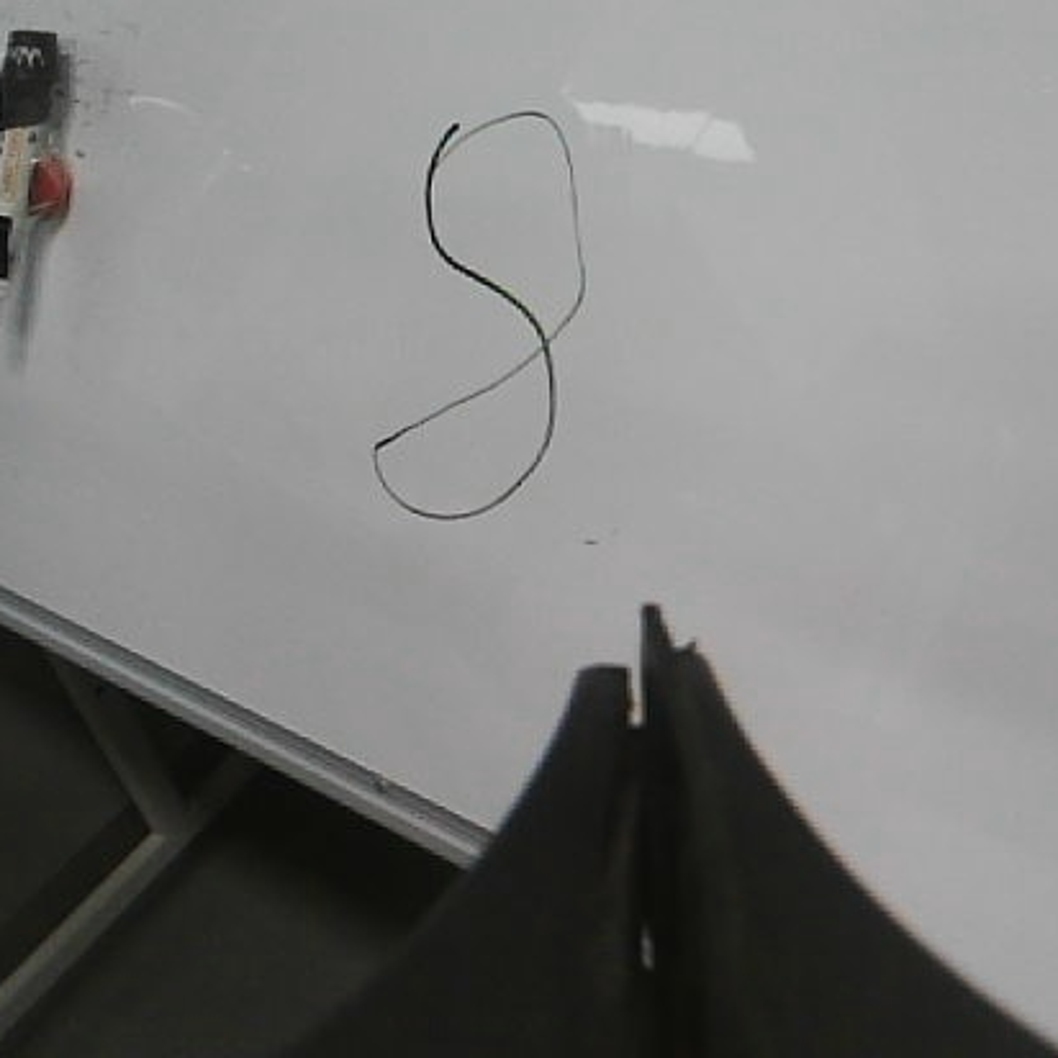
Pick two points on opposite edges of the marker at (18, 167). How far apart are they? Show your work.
True span ≈ 12.5 cm
Edges: (4, 298), (34, 32)
Span in the image = √((34 − 4)² + (298 − 32)²) = 268 px
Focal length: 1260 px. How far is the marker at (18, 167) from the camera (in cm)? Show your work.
Distance = focal length × true span ÷ span in the image = 1260 × 12.5 ÷ 268 = 58.8 cm
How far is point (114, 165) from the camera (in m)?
0.555
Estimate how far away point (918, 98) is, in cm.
36.4
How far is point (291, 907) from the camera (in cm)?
117.6
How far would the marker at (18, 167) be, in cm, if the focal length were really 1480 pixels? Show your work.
Distance = focal length × true span ÷ span in the image = 1480 × 12.5 ÷ 268 = 69.0 cm
